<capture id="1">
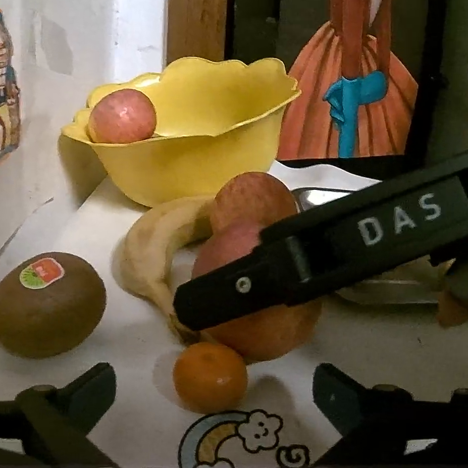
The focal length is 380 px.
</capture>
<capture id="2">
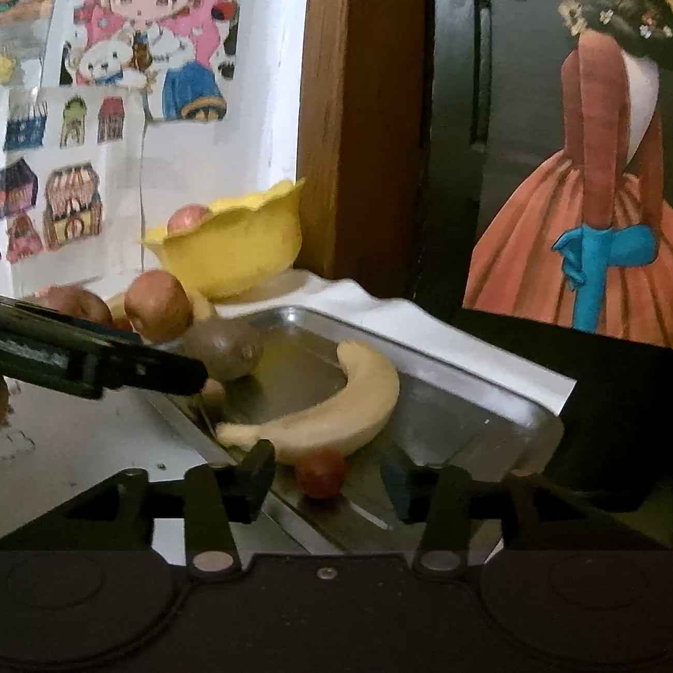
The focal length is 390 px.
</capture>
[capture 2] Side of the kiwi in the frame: left.
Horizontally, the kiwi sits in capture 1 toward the left.
